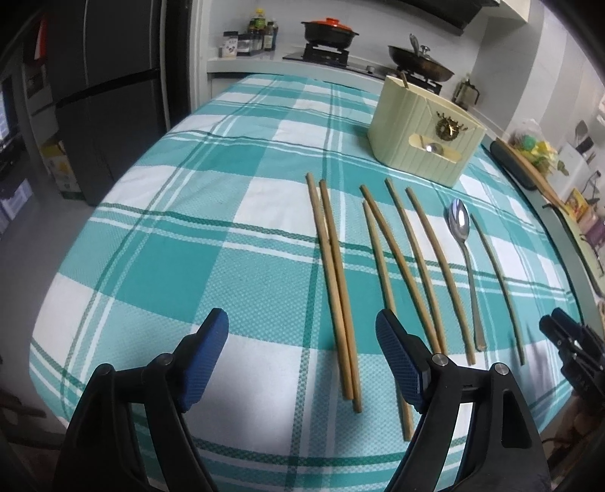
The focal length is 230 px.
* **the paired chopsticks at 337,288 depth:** 7.0 in
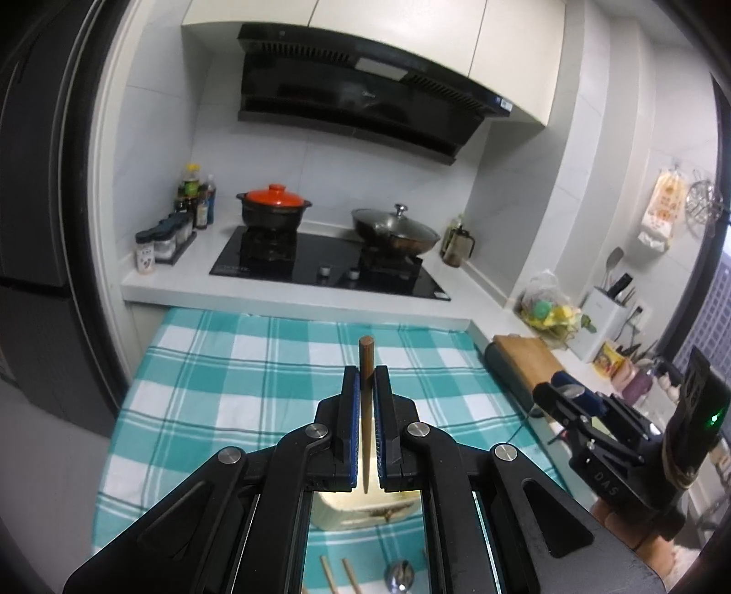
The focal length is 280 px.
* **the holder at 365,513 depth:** 10.2 in
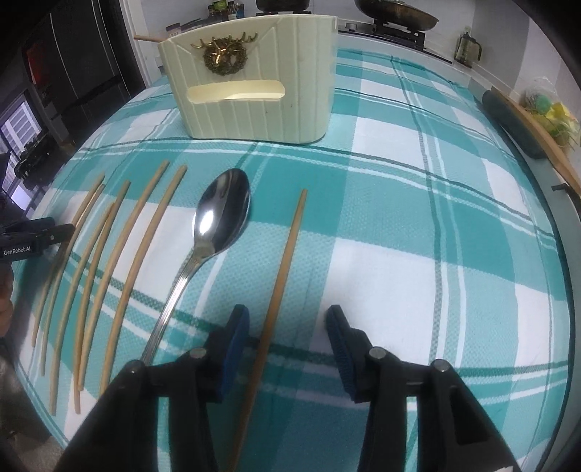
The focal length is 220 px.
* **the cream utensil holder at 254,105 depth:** 6.5 in
